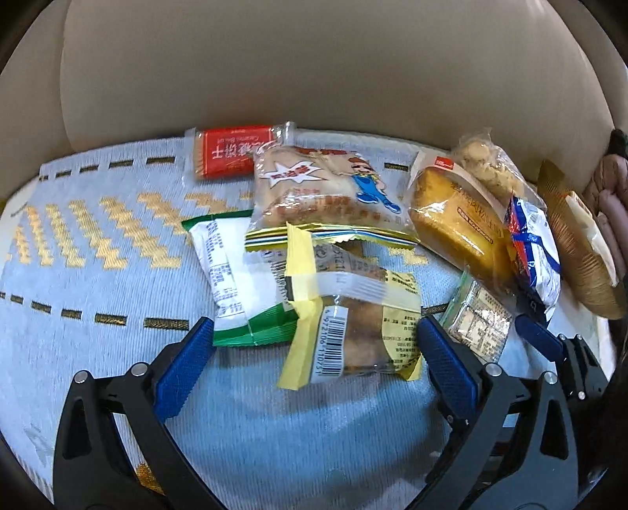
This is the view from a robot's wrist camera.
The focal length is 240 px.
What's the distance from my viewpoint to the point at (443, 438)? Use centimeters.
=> 11.3 cm
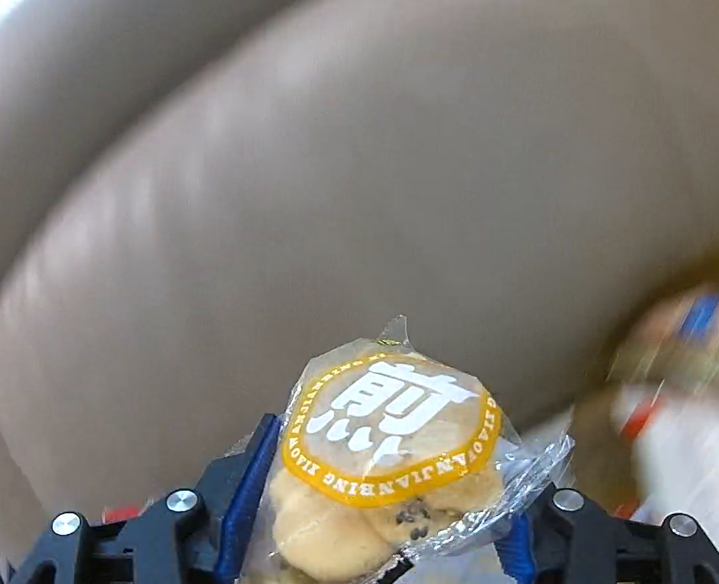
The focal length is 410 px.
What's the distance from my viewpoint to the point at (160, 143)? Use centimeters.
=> 26.3 cm
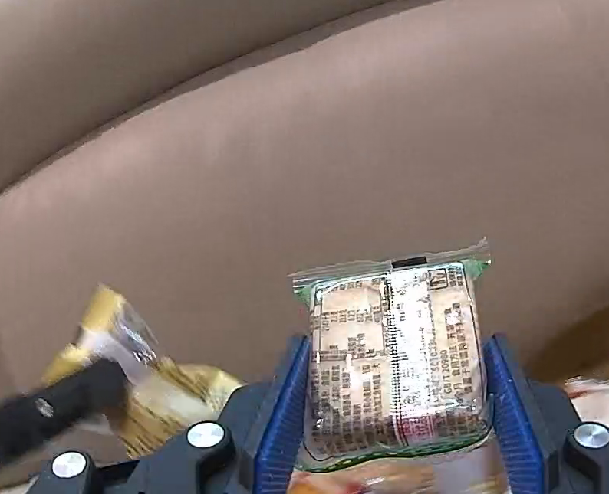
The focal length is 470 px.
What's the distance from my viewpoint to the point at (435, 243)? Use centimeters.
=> 33.3 cm
